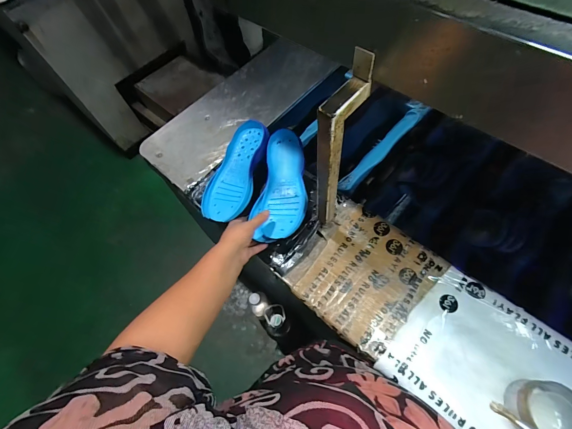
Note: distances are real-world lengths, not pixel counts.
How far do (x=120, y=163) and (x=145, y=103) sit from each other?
1.451 feet

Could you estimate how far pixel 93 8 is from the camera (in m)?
1.189

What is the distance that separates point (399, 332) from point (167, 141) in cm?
71.9

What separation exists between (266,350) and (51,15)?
5.003 feet

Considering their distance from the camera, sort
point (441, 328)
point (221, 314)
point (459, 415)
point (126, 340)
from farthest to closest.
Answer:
point (221, 314), point (441, 328), point (459, 415), point (126, 340)

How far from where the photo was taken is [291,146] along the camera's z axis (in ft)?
2.152

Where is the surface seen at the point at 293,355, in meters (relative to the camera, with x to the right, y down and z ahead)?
(0.015, 0.282, 0.589)

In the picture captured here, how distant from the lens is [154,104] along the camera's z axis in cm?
146.9

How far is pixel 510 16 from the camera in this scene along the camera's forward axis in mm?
253

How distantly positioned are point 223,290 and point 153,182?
1356 millimetres

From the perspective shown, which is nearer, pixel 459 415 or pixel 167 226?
pixel 459 415

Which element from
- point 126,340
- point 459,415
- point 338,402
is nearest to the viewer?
point 338,402

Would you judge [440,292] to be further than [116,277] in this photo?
No

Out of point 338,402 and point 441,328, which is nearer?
point 338,402

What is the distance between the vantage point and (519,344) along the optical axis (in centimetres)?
50.4

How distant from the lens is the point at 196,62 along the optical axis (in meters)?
1.441

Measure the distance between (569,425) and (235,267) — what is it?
0.548 metres

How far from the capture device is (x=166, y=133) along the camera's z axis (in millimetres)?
808

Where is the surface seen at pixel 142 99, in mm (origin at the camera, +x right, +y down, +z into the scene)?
(-710, -570, 1457)

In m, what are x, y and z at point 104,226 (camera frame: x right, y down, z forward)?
(-0.961, 0.063, 1.560)

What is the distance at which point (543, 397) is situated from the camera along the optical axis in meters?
0.458

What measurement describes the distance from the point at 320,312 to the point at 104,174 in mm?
1653

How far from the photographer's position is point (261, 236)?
1.993 feet
